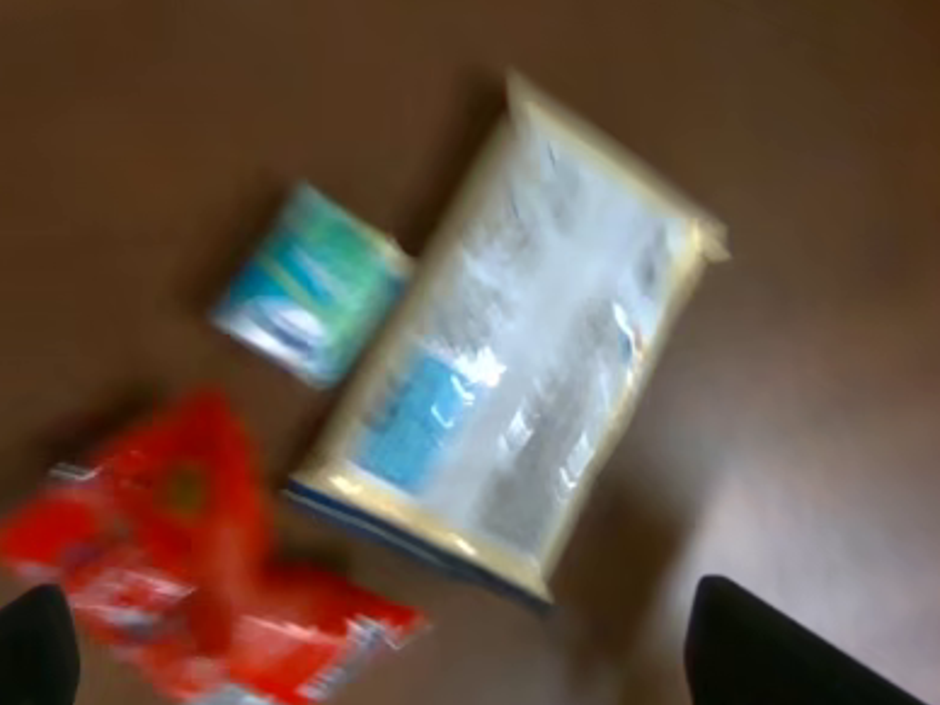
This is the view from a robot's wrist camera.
Depth aside, aligning with the red crinkly plastic snack packet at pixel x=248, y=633 needs a move of 5.5 cm to the left and 16.8 cm down.
The forward distance from the fingertips along the tool axis to the red crinkly plastic snack packet is 15.9 cm.
